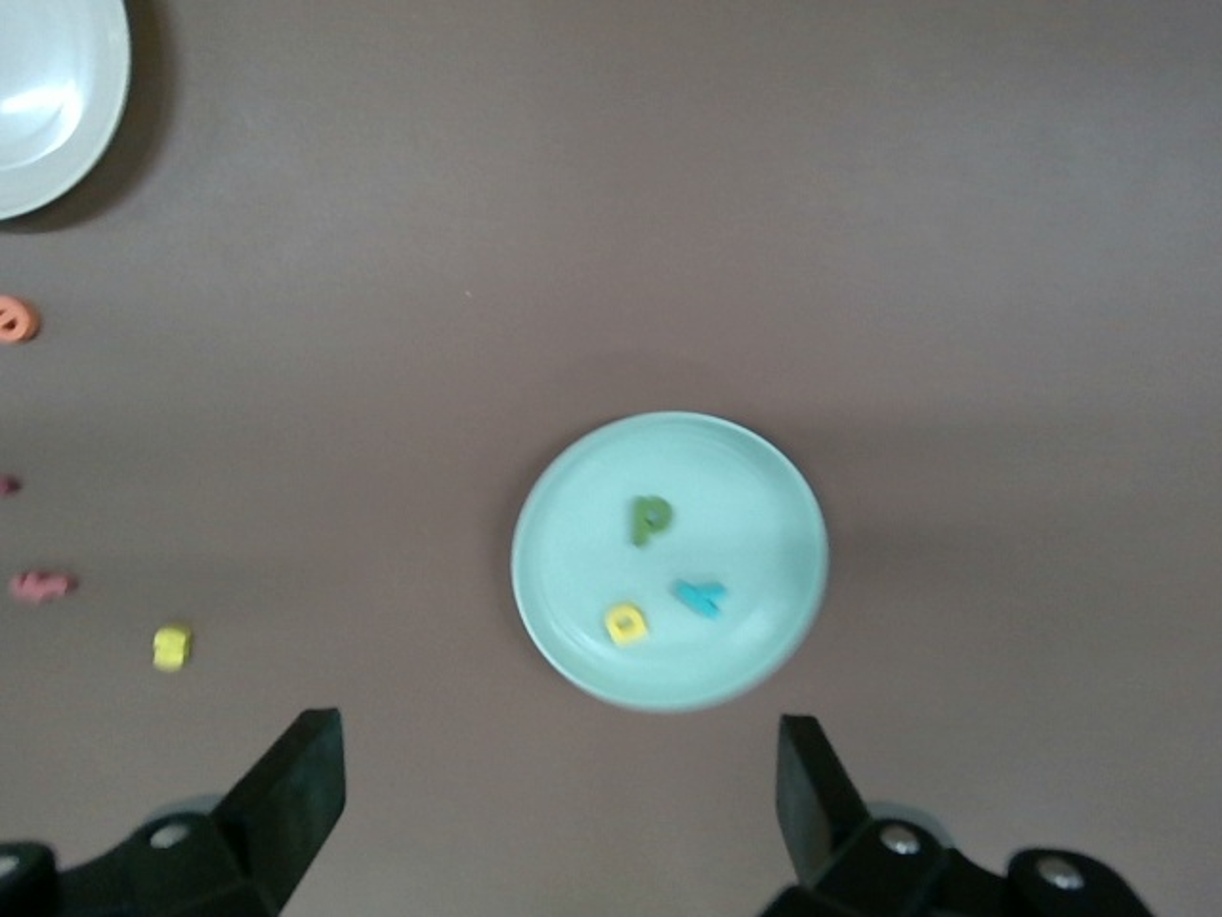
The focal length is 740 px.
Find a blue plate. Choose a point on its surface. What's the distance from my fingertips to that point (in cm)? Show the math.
Where the fingertips would meet: pixel (567, 730), depth ≈ 16.4 cm
Blue plate: pixel (673, 535), depth ≈ 48.2 cm
Ahead = object depth - fingertip depth = 48.2 - 16.4 = 31.8 cm
Right of the fingertips ≈ 4.8 cm
Down from the fingertips ≈ -1.1 cm
Distance = √(ahead² + right² + down²) = √(31.8² + 4.8² + (-1.1)²) = 32.2 cm
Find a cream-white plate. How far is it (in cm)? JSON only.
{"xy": [65, 48], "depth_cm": 40.3}
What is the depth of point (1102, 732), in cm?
54.1
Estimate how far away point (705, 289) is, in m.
0.454
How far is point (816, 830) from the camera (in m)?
0.118
